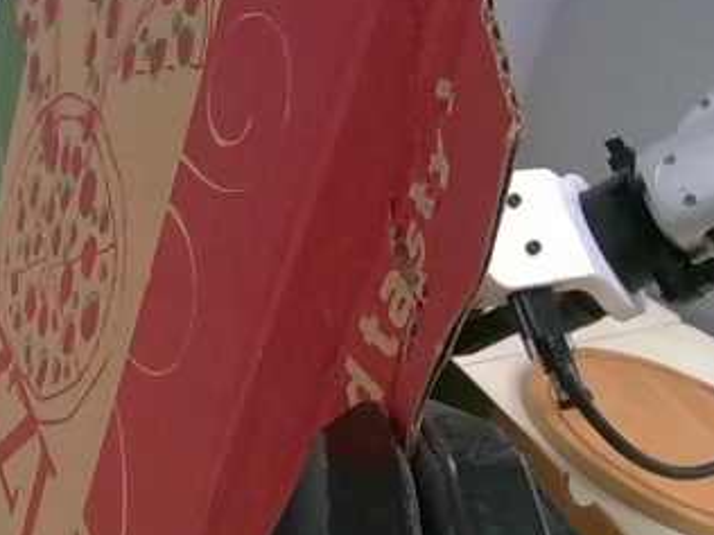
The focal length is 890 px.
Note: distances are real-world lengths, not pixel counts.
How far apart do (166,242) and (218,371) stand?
32mm

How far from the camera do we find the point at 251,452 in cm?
12.5

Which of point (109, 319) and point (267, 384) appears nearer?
point (267, 384)

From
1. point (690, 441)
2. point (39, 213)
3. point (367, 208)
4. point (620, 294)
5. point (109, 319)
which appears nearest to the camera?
point (367, 208)

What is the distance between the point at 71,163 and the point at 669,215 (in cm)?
22.9

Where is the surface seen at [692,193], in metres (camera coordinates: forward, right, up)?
(0.337, 0.123, 0.027)

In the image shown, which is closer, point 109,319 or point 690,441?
point 109,319

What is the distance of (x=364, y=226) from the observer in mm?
113

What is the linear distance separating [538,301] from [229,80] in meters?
0.222

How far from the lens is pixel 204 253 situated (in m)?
0.143

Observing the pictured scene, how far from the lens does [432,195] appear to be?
0.104 m

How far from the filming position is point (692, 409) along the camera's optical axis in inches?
22.99

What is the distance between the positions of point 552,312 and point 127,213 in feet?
0.689

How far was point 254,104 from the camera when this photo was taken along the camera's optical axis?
0.443 feet

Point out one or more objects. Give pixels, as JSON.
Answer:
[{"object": "peel", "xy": [701, 448]}]

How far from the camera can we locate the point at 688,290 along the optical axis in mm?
353

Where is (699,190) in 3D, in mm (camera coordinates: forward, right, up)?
(336, 125, 27)

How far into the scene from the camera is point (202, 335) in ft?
0.461
